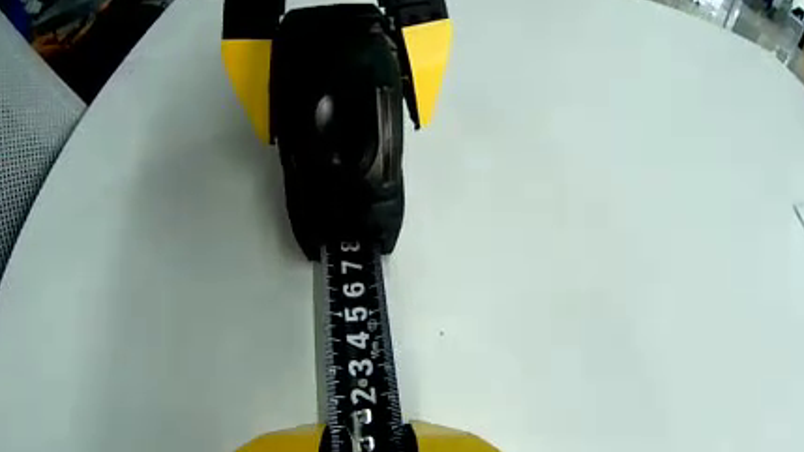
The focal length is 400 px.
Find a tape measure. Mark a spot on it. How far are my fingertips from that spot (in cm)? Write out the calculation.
Where the fingertips would meet: at (367, 420), depth ≈ 12.5 cm
Tape measure: at (364, 417), depth ≈ 11.4 cm
Forward = object depth − fingertip depth = 11.4 − 12.5 = -1.1 cm
Right of the fingertips ≈ -0.1 cm
Down from the fingertips ≈ -0.7 cm
Total distance = √(forward² + right² + down²) = √((-1.1)² + (-0.1)² + (-0.7)²) = 1.3 cm
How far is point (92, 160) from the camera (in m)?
0.218
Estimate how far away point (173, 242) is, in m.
0.175
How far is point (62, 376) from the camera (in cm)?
13.5
